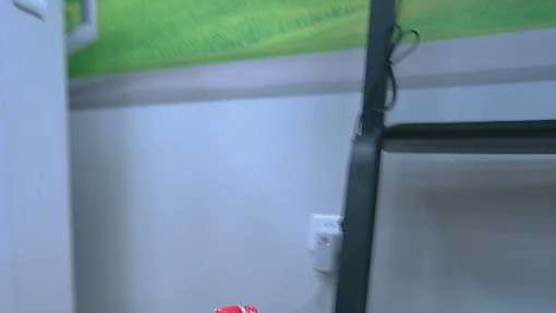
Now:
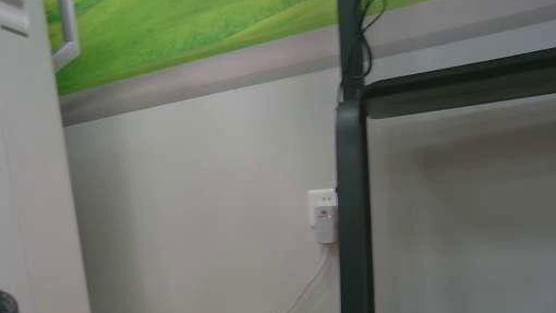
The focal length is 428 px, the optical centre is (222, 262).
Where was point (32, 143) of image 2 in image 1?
[33, 130]
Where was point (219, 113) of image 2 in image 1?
[232, 122]
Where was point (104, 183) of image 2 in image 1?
[105, 175]
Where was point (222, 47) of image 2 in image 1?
[244, 54]
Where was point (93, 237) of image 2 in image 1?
[87, 227]
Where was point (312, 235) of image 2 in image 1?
[310, 260]
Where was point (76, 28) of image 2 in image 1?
[96, 11]
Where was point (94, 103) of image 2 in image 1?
[105, 91]
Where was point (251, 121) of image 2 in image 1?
[263, 134]
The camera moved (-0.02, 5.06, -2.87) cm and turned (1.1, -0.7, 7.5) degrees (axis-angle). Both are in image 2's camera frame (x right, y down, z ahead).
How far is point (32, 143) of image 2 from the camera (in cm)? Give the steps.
Same point in image 1: (33, 130)
Lens distortion: small
With the camera's turn undone = (33, 130) rotated by (-1.1, 0.7, -7.5) degrees = (25, 165)
Parallax in y = 165 − 143 = 22 px
Pixels from centre = 165 − 262 = -97 px
Depth = (focal length × move down − pixels from centre × move ahead) / parallax = (428 × 5.06 − (-97) × (-2.87)) / 22 = (2165.68 − 278.39) / 22 = 1887.29 / 22 = 85.8 cm
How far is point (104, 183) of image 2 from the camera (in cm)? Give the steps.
Same point in image 1: (105, 175)
Lens distortion: small
With the camera's turn undone = (105, 175) rotated by (-1.1, 0.7, -7.5) degrees = (101, 199)
Parallax in y = 199 − 183 = 16 px
Pixels from centre = 199 − 262 = -63 px
Depth = (focal length × move down − pixels from centre × move ahead) / parallax = (428 × 5.06 − (-63) × (-2.87)) / 16 = (2165.68 − 180.81) / 16 = 1984.87 / 16 = 124.1 cm
